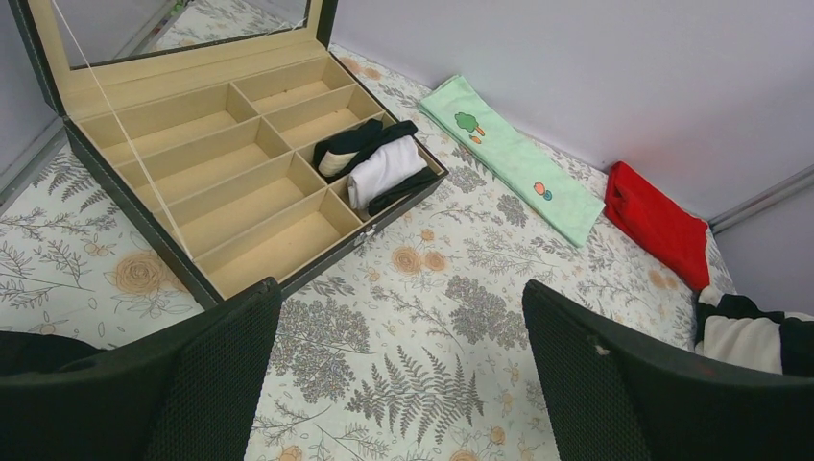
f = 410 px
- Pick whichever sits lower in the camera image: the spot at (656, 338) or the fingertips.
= The spot at (656, 338).
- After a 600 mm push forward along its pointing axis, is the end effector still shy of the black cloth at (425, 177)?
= No.
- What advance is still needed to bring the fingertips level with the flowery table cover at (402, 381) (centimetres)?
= 7.8
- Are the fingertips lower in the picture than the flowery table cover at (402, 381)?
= No.
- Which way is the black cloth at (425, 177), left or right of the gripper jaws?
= right
